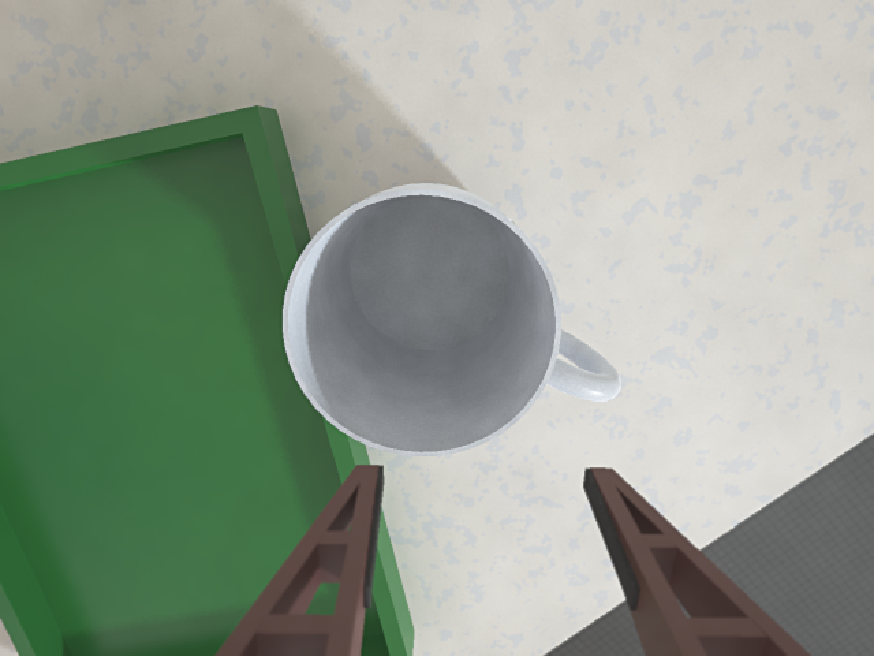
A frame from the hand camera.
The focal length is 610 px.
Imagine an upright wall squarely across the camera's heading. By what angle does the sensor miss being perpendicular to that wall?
17°

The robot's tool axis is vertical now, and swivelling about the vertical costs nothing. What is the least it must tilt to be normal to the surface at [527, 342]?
88°

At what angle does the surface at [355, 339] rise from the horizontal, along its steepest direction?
84°

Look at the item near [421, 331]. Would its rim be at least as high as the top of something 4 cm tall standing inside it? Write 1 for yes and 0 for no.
1

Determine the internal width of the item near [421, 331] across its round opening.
8 cm

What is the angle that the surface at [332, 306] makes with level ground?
85°

